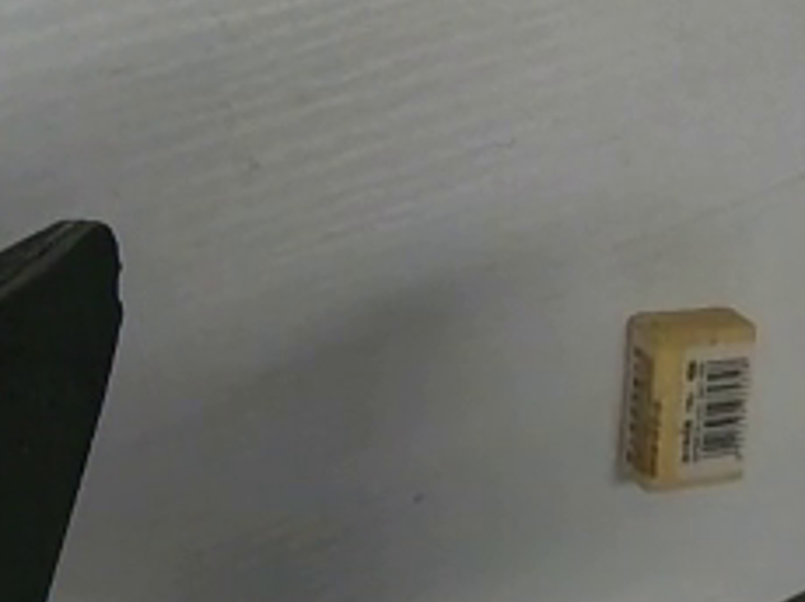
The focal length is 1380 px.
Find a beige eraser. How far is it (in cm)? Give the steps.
Pixel: (687, 397)
Edge pixels: (683, 489), (691, 308)
Apparent size = √((691 − 683)² + (489 − 308)²) = 181 px
True size ≈ 3.5 cm
Depth = focal length × true size ÷ apparent size = 1380 × 3.5 ÷ 181 = 26.7 cm
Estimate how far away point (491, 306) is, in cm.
25.8
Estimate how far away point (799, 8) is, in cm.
26.9
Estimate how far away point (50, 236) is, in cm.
13.9
